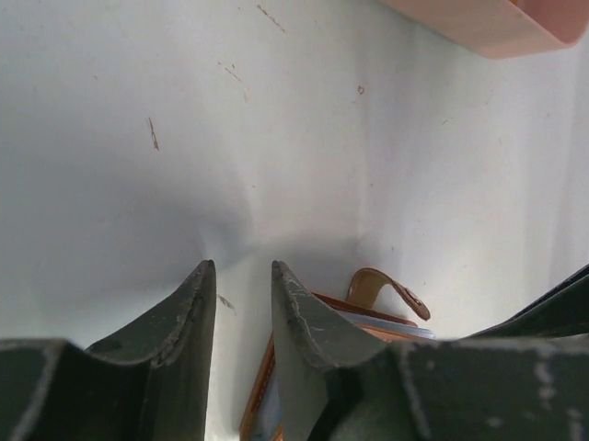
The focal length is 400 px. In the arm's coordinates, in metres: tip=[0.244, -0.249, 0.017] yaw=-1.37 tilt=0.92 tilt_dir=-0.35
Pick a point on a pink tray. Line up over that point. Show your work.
Pink tray: pixel (506, 28)
Going straight down, the gripper lands at: (228, 263)
Offset right in the image ~ 0.137 m
Offset up in the image ~ 0.105 m
Image right, in the arm's axes = (cos(yaw), sin(yaw)) = (cos(-1.37), sin(-1.37)) = (0.199, -0.980)
Image up, in the arm's axes = (-sin(yaw), cos(yaw)) = (0.980, 0.199)
Move = offset right * image right + offset up * image up = 0.137 * (0.199, -0.980) + 0.105 * (0.980, 0.199) = (0.130, -0.113) m
Target = tip + move = (0.244, -0.249) + (0.130, -0.113) = (0.374, -0.362) m
Length of the move = sqrt(0.130**2 + (-0.113)**2) = 0.172 m
Already lined up (within 0.02 m)? 0.172 >= 0.02, so no
